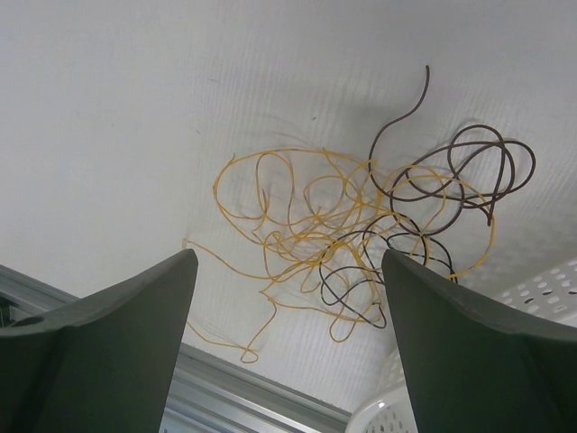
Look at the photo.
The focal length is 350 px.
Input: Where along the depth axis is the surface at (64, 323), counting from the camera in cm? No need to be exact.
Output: 7
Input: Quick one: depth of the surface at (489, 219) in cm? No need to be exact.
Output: 25
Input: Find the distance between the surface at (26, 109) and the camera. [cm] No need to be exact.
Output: 34
